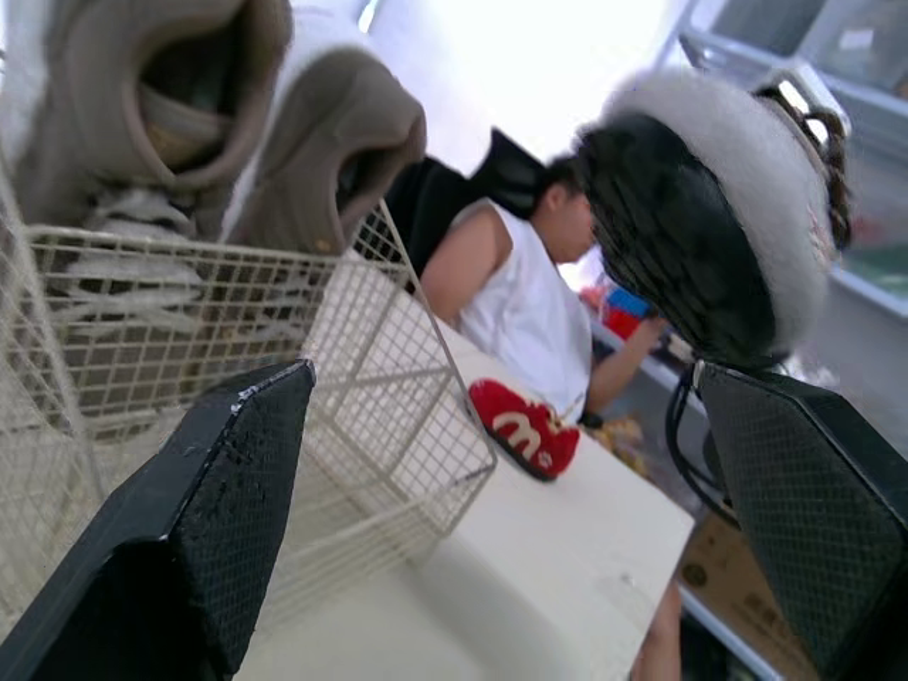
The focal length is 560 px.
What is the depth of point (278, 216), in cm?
31.0
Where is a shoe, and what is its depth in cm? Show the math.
Pixel: (528, 429)
Endpoints: (502, 447), (537, 403)
Span in the image = √((537 - 502)² + (447 - 403)²) = 56 px
Real span ≈ 6.6 cm
Depth = focal length · real span / span in the image = 560 · 6.6 / 56 = 66.0 cm
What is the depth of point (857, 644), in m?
0.06
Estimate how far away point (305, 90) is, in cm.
29.8
